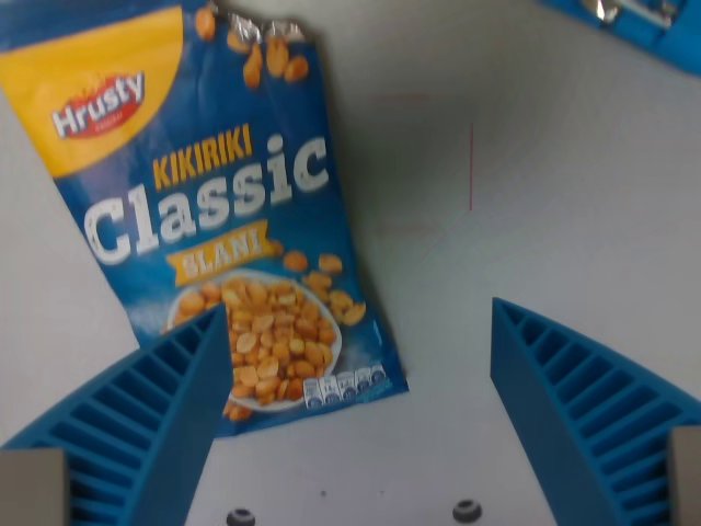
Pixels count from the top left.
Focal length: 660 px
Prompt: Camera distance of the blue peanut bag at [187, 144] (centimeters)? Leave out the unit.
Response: 30.2

